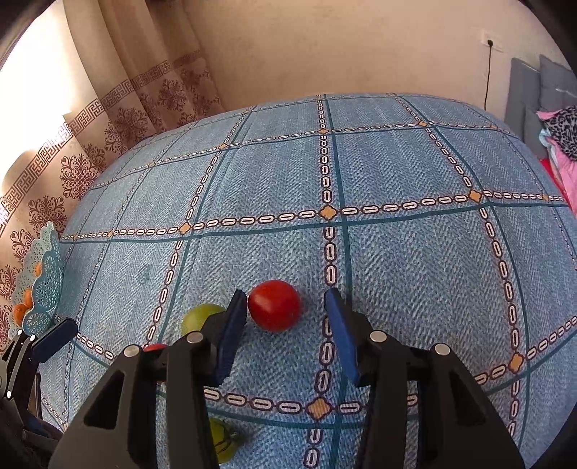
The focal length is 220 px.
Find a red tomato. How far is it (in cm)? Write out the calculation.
Pixel: (273, 303)
Endpoints: (266, 281), (283, 330)
Size in the image = √((283 − 266)² + (330 − 281)²) = 52 px
Physical size ≈ 2.8 cm
Depth = focal length × physical size / size in the image = 220 × 2.8 / 52 = 11.8 cm
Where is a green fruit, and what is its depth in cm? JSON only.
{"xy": [193, 321], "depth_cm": 11.2}
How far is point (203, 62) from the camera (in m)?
0.77
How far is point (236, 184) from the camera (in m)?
0.20
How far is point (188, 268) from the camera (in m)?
0.16
